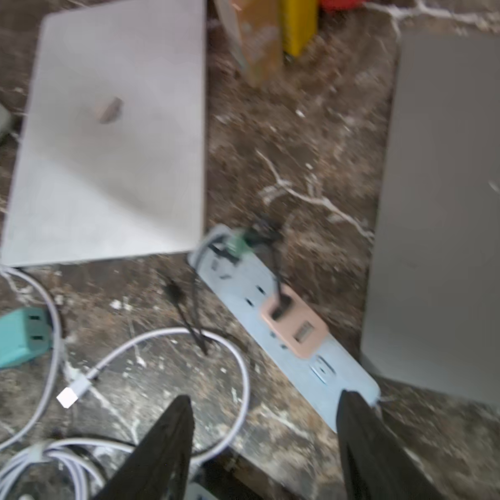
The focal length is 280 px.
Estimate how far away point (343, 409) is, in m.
0.090
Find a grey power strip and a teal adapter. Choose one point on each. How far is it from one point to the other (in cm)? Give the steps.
Grey power strip: pixel (331, 373), depth ≈ 20.0 cm
Teal adapter: pixel (14, 339), depth ≈ 24.4 cm
Difference in the image plane ≈ 26.7 cm
Depth difference = 24.4 − 20.0 = 4.4 cm
Distance = √(difference in the image plane² + depth difference²) = √(26.7² + 4.4²) = 27.1 cm
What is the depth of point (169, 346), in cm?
25.0
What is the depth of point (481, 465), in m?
0.199
